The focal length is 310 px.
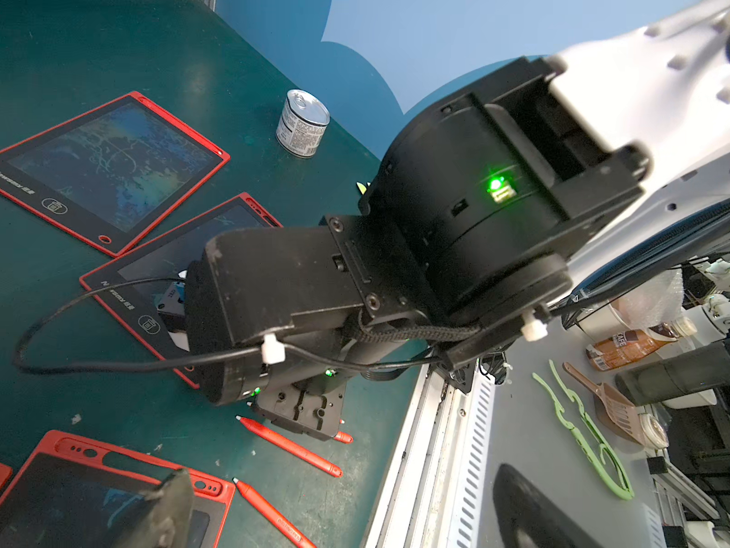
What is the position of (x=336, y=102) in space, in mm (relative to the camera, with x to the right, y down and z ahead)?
(-63, -328, 655)

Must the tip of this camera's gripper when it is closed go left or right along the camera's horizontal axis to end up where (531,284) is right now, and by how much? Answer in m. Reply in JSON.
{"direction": "right", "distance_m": 0.066}

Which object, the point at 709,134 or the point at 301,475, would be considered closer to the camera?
the point at 709,134

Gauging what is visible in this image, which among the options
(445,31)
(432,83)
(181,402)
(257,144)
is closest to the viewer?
(181,402)

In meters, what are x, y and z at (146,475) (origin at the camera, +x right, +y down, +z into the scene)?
(-0.169, 0.145, 0.214)

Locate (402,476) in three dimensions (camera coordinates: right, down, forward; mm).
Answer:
(40, 208, 324)

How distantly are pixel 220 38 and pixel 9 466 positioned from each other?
66.4 centimetres

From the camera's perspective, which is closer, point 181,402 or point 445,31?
point 181,402

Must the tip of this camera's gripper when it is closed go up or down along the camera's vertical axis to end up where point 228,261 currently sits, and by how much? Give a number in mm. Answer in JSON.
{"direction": "up", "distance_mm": 61}

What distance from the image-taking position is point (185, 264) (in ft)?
1.041

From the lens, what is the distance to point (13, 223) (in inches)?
10.08

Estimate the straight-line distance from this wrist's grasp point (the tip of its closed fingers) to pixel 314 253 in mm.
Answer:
74

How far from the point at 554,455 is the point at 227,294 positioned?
1.837 feet

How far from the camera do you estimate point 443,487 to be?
34.3 cm

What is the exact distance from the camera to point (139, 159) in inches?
14.03

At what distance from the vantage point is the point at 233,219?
1.249ft

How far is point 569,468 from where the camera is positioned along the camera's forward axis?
47.3cm

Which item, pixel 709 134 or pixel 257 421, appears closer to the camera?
pixel 709 134

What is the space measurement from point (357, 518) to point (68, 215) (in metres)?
0.392

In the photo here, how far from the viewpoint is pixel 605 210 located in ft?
0.363

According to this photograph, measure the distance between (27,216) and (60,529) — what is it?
251mm

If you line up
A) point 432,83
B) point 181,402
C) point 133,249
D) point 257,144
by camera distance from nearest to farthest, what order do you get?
1. point 181,402
2. point 133,249
3. point 257,144
4. point 432,83

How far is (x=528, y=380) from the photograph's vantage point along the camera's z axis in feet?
1.745

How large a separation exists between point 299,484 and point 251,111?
516mm

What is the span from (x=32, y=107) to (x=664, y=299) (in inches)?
41.82

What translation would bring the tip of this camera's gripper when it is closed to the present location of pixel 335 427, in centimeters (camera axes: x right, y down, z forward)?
(-1.7, 5.2, 13.3)

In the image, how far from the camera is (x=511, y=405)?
1.564ft
